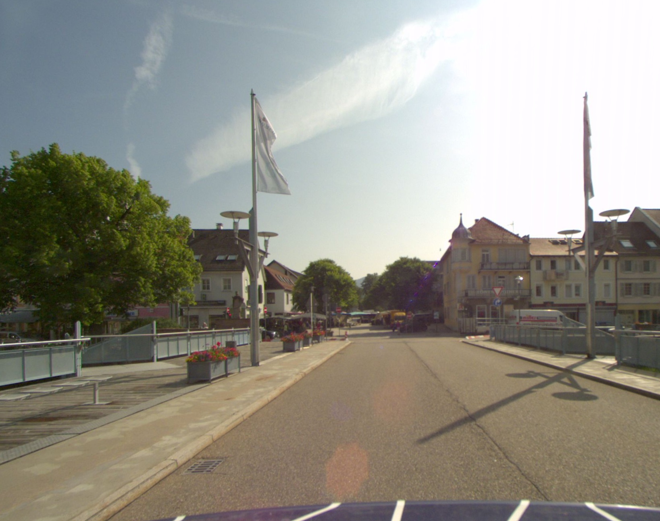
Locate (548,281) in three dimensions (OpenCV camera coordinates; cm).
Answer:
(2614, 217, 3976)

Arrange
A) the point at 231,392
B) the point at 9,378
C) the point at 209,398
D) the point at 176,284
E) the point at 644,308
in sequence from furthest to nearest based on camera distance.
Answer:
the point at 644,308 → the point at 176,284 → the point at 9,378 → the point at 231,392 → the point at 209,398

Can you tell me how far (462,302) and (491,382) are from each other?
34414 mm

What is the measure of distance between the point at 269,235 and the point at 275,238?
1.34ft

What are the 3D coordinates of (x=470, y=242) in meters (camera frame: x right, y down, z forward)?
(16.50, -2.16, 41.19)

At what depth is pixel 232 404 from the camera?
23.5 ft

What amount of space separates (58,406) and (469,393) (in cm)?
804

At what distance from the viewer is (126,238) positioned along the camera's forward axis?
26.5 m

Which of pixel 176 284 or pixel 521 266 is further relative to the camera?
pixel 521 266

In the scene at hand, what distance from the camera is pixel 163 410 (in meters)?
6.93

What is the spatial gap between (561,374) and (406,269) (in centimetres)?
3880

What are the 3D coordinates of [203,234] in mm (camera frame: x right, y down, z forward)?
(-14758, -2702, 50060)

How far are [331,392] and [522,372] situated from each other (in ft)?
18.6

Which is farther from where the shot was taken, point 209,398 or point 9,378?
point 9,378

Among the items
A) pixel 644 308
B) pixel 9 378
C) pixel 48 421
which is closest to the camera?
pixel 48 421

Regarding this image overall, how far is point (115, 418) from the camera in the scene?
6.58 m

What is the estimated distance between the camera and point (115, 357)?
44.0ft

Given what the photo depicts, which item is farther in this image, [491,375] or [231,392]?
[491,375]

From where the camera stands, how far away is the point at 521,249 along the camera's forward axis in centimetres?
4080

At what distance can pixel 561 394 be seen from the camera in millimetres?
6561

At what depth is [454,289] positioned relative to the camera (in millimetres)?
42294

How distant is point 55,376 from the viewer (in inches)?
404

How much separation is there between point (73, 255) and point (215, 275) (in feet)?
63.4
